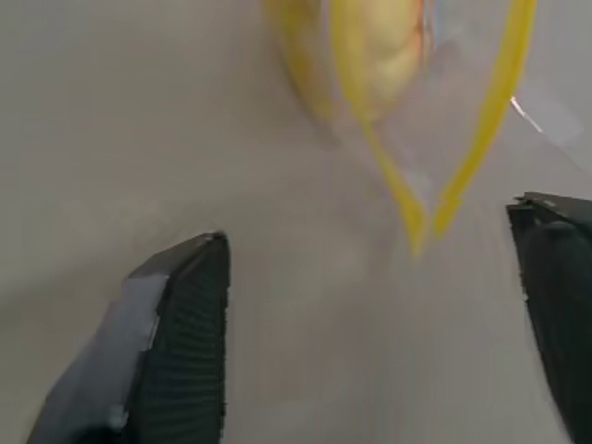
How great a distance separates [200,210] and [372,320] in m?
0.053

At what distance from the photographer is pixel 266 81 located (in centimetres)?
20.2

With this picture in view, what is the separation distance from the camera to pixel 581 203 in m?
0.088

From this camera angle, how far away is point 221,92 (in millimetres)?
190

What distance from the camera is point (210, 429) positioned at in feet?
0.291

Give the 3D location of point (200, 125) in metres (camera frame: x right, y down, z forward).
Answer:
(-0.028, -0.028, 0.180)

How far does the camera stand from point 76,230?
0.481 ft

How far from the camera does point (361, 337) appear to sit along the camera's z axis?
0.160 meters

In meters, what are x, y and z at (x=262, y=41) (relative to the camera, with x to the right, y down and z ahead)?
(-0.012, -0.062, 0.211)

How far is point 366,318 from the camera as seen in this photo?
0.165 m

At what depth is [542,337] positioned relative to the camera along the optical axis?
0.093 m

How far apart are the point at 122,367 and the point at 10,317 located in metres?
0.074

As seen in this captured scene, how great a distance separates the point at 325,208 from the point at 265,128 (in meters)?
0.032

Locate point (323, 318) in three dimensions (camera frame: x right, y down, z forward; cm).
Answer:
(0.7, 2.4, 16.0)

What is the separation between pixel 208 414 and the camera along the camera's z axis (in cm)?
8.9

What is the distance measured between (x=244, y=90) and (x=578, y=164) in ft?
0.494

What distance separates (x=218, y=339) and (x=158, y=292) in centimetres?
2.4
